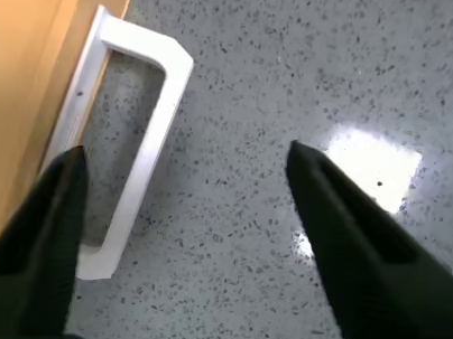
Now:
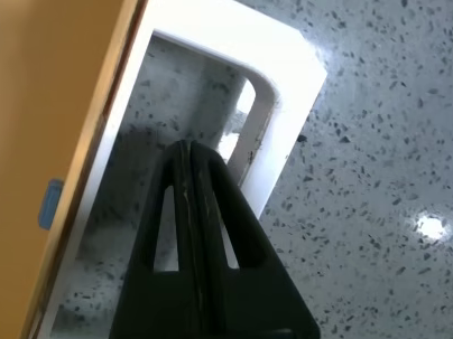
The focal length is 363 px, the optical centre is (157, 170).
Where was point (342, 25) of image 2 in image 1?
[401, 115]
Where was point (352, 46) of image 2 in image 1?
[410, 128]
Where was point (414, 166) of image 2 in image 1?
out of view
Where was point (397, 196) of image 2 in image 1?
out of view
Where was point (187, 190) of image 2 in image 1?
on the gripper
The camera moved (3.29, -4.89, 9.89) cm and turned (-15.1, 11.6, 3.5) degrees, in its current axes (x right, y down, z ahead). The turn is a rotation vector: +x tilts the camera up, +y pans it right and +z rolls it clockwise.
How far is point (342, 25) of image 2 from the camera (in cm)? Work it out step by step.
Same point in image 1: (401, 115)
Lens distortion: small
Without the rotation = (401, 115) rotated by (15.1, -11.6, -3.5) degrees = (314, 10)
Shift in x = 314 - 342 = -28 px
Pixels from centre = 314 - 157 = 157 px
Depth = (focal length * move right - pixels from centre * move ahead) / shift = (363 * 3.29 - 157 * 9.89) / (-28) = (1194.27 - 1552.73) / (-28) = -358.46 / (-28) = 12.8 cm
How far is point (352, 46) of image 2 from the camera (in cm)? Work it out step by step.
Same point in image 1: (410, 128)
Lens distortion: small
Without the rotation = (410, 128) rotated by (15.1, -11.6, -3.5) degrees = (320, 23)
Shift in x = 320 - 352 = -32 px
Pixels from centre = 320 - 157 = 163 px
Depth = (focal length * move right - pixels from centre * move ahead) / shift = (363 * 3.29 - 163 * 9.89) / (-32) = (1194.27 - 1612.07) / (-32) = -417.8 / (-32) = 13.1 cm
